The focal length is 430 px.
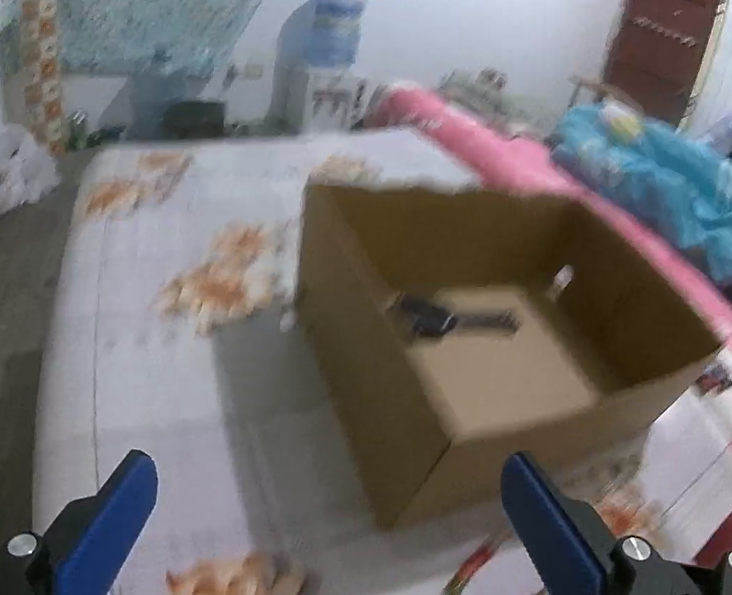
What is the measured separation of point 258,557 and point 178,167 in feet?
1.688

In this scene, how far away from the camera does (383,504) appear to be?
0.723 ft

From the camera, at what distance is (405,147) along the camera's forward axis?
72.7 centimetres

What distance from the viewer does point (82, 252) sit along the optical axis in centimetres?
35.9

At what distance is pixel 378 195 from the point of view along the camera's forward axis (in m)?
0.327

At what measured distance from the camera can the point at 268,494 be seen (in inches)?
9.05

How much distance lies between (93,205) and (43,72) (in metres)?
1.534

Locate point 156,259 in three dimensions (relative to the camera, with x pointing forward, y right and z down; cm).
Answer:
(37.4, -19.8, -4.0)

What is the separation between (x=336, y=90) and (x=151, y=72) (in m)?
0.867

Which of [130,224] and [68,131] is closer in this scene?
[130,224]

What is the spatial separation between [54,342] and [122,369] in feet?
0.253

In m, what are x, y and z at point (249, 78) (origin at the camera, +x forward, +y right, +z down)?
(1.873, -0.543, -1.099)

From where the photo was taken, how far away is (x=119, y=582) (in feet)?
0.527

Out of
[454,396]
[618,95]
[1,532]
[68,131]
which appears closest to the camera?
[454,396]

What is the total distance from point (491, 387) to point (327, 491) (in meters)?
0.161

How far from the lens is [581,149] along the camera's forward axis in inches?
30.02

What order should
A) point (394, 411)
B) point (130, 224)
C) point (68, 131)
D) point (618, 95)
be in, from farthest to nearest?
1. point (618, 95)
2. point (68, 131)
3. point (130, 224)
4. point (394, 411)

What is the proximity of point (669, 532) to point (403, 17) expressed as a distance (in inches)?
92.14

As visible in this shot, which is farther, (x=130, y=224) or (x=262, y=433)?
(x=130, y=224)

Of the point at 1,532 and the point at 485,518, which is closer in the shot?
the point at 485,518

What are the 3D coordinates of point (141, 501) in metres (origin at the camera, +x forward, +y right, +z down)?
(0.085, -0.054, 0.049)

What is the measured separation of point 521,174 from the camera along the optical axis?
0.663 metres

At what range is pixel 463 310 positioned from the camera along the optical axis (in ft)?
1.313
